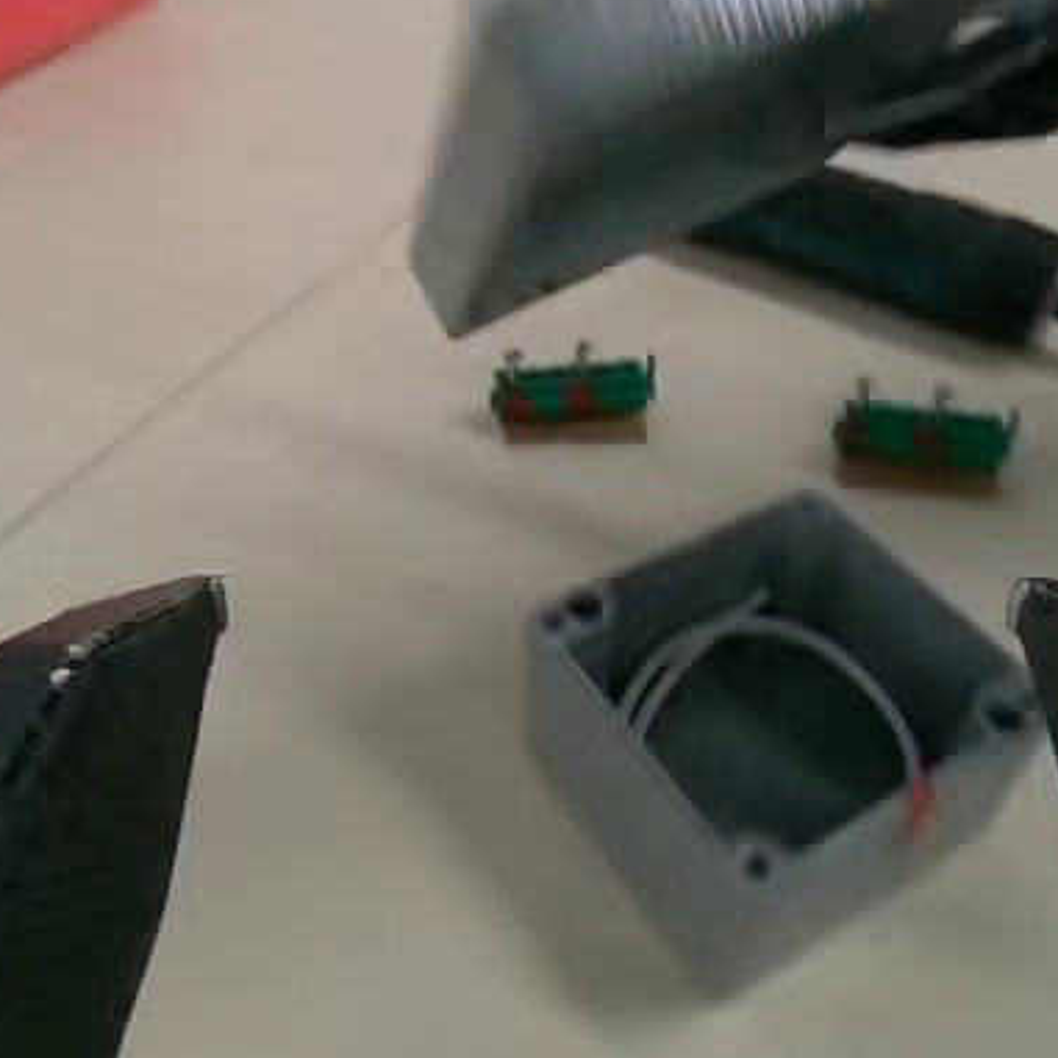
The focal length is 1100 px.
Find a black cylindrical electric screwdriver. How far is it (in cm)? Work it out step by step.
Pixel: (962, 267)
Edges: (976, 340), (1016, 219)
Size in pixels = √((1016 - 976)² + (340 - 219)²) = 127 px
Actual size ≈ 3.8 cm
Depth = focal length · actual size / size in pixels = 1100 · 3.8 / 127 = 32.9 cm
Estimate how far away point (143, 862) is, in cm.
7.8
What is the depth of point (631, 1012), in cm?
20.1
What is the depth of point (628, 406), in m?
0.327
